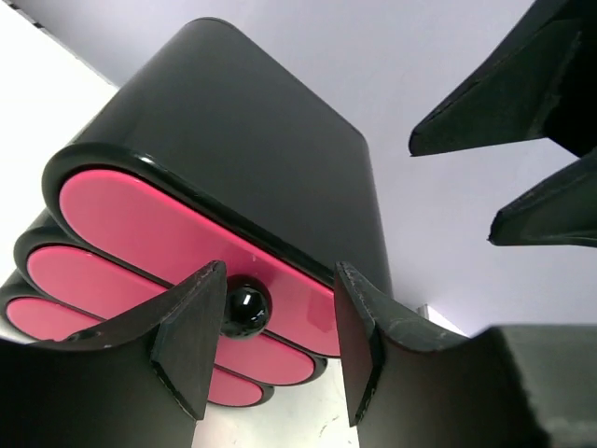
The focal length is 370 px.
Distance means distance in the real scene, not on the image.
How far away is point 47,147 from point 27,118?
0.114 feet

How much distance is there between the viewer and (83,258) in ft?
0.57

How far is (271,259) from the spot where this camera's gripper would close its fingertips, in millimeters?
21

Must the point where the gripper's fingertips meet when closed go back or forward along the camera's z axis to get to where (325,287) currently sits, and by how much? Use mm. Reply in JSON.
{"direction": "forward", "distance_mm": 34}

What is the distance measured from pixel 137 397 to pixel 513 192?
53.5cm

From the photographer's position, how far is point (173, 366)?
0.09m

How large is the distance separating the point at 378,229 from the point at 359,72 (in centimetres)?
26.4

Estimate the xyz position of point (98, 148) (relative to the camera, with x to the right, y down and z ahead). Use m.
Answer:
(-0.075, -0.030, 0.141)

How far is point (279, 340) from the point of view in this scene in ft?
0.72

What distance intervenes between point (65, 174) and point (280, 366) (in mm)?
168

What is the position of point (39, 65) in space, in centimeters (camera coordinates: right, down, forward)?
(-26.2, -16.8, 37.6)

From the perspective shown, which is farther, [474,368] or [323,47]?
[323,47]

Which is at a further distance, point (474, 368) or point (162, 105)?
point (162, 105)

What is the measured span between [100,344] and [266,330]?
154 mm

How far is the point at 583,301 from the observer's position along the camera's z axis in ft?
1.88

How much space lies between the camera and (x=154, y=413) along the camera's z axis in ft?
0.25

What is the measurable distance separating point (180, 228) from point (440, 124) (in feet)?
0.40

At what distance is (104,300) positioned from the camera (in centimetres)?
19.8

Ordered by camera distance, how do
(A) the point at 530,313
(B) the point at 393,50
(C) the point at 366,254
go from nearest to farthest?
1. (C) the point at 366,254
2. (B) the point at 393,50
3. (A) the point at 530,313

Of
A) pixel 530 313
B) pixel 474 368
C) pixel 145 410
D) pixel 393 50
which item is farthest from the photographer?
pixel 530 313

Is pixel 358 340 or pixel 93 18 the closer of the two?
pixel 358 340

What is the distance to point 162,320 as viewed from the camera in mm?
85

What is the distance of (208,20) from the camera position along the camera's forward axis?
0.26 m

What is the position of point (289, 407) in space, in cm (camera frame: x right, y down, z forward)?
(-0.2, 16.9, 34.2)

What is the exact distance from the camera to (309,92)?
11.70 inches

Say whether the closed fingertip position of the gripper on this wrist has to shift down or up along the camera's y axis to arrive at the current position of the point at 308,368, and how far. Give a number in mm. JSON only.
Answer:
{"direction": "down", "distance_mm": 75}

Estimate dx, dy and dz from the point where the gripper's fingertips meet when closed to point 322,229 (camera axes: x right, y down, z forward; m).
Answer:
(0.022, -0.016, 0.045)
